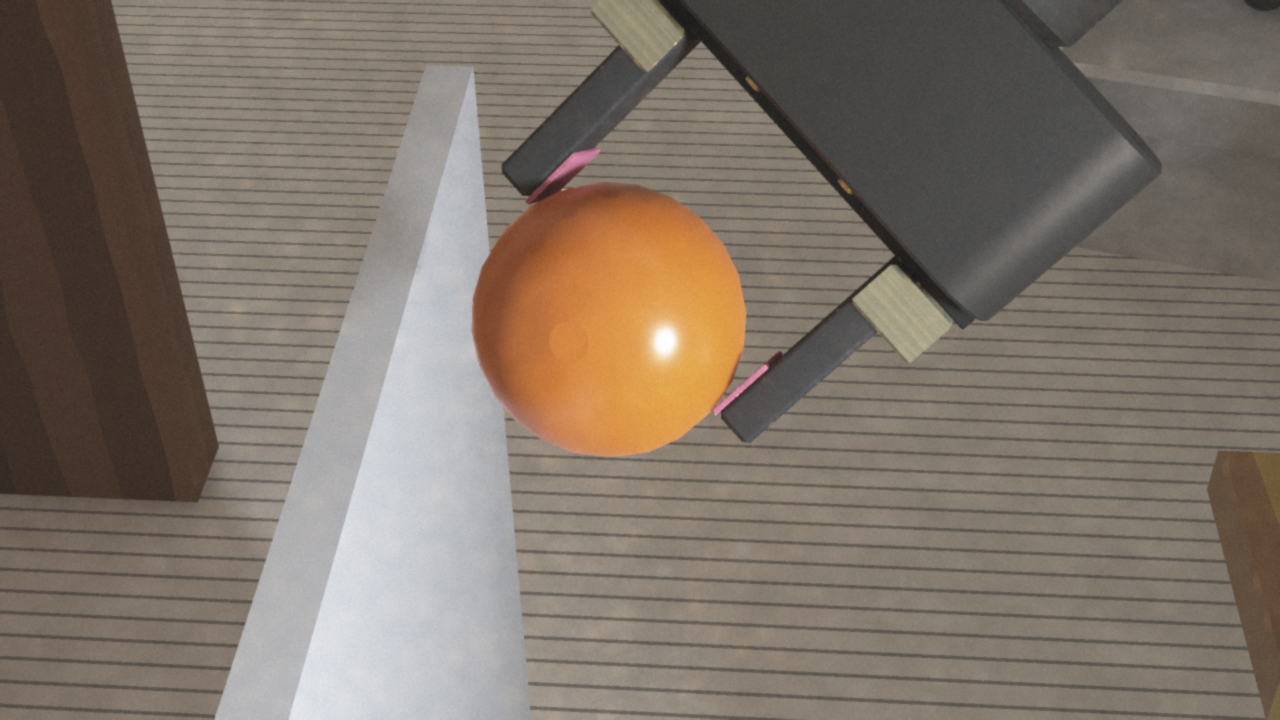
* **the point at [1216, 189] camera depth:** 200.6 centimetres
* **the point at [674, 644] camera depth:** 151.1 centimetres
* **farther from camera (the point at [974, 259] vs the point at [469, 329]):** the point at [469, 329]
* **the point at [991, 118] depth value:** 39.6 centimetres
* **the point at [688, 35] z-depth:** 42.8 centimetres
* **the point at [777, 98] depth from viewpoint:** 40.9 centimetres
* **dist the point at [688, 35] to the point at [974, 259]:** 9.2 centimetres
